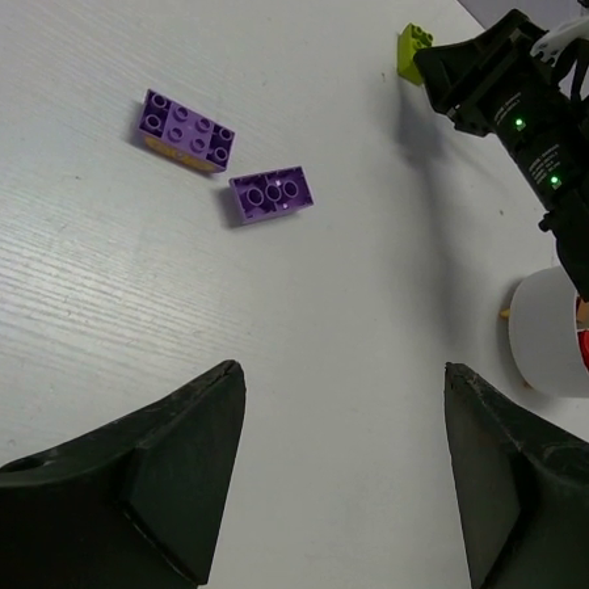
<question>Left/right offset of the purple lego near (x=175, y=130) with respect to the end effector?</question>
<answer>Left by 0.121 m</answer>
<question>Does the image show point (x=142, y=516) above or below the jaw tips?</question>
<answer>Below</answer>
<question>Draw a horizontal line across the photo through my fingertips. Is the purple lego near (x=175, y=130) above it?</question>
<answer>Yes</answer>
